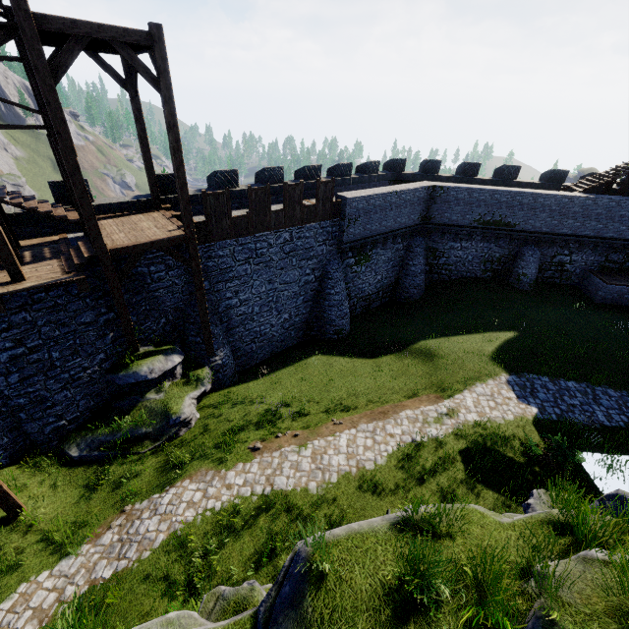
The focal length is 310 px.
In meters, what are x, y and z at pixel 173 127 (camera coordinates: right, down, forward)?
(-4.50, -5.97, 10.03)

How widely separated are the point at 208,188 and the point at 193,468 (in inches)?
540

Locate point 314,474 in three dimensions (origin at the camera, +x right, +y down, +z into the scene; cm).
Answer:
(-2, 549, 1080)

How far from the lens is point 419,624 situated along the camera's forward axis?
14.5 feet

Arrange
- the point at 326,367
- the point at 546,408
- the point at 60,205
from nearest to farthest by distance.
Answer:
the point at 60,205 < the point at 546,408 < the point at 326,367

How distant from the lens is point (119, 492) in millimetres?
10789

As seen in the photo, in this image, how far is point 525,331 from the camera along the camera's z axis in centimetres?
1920

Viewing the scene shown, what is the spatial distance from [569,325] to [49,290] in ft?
87.1

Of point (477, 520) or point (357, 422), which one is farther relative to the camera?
point (357, 422)

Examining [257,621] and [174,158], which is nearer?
[257,621]

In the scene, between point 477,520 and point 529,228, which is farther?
point 529,228

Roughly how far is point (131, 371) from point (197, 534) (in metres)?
6.32

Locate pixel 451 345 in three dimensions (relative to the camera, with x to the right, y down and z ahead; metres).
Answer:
(7.98, 1.80, 18.30)

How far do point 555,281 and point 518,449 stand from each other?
19.0m

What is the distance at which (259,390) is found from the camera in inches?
627

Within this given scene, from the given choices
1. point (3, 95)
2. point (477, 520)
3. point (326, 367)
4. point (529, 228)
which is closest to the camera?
point (477, 520)

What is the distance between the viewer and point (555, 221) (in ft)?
72.0

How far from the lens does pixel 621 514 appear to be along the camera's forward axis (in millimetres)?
5531

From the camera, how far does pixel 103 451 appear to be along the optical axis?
1169 cm

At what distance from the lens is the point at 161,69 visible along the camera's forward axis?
9195 millimetres

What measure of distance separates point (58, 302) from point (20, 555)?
7.40 meters

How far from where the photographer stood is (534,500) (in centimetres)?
806

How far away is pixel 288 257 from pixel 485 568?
14719 millimetres
